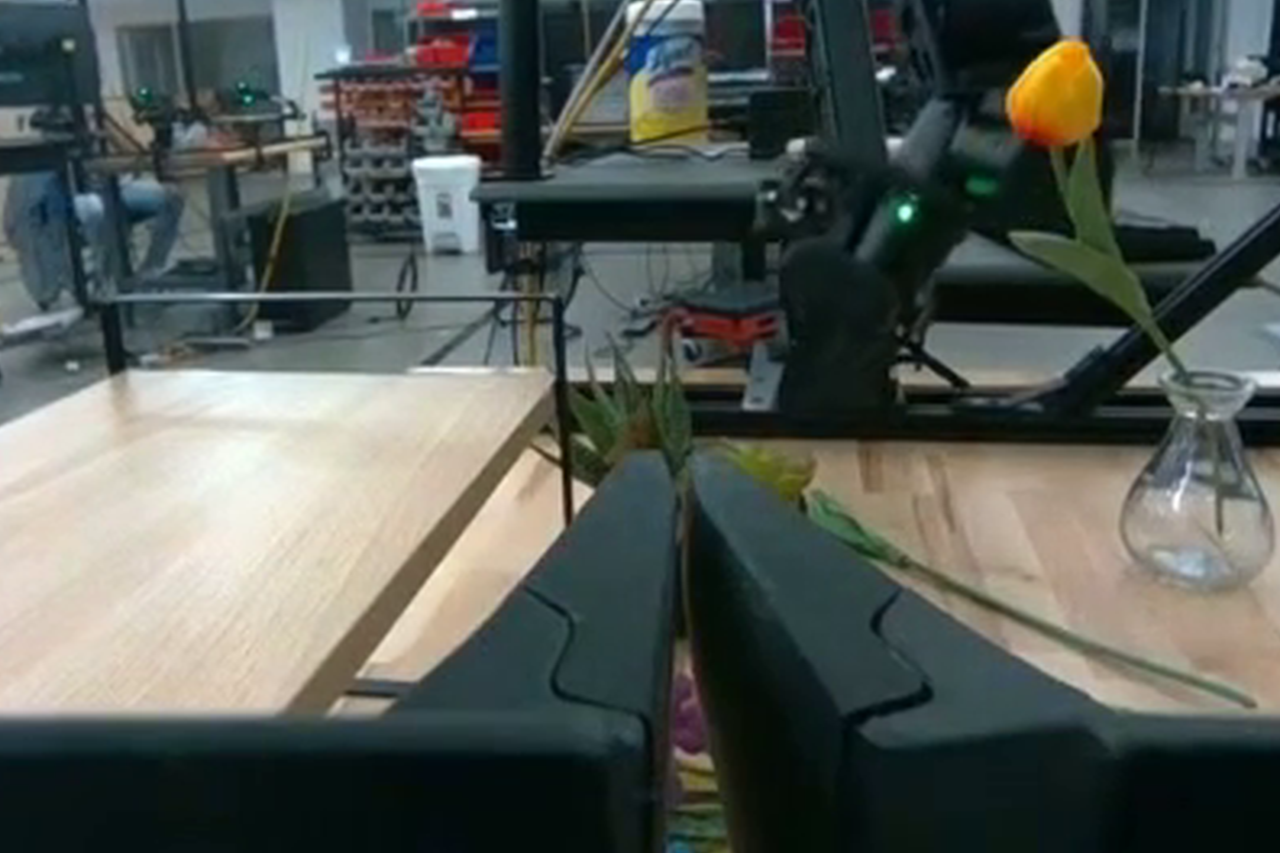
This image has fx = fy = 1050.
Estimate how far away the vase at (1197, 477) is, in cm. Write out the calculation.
Real size ≈ 11.0 cm
Edges: (1197, 373), (1197, 589)
Apparent size = 589 - 373 = 216 px
Distance from the camera = focal length · real size / apparent size = 1050 · 11.0 / 216 = 53.5 cm
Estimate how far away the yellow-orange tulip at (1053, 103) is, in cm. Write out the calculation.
Real size ≈ 4.7 cm
Edges: (1053, 46), (1053, 147)
Apparent size = 147 - 46 = 101 px
Distance from the camera = focal length · real size / apparent size = 1050 · 4.7 / 101 = 48.9 cm
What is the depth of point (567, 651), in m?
0.065
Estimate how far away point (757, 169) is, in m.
1.221
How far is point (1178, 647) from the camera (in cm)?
47.3
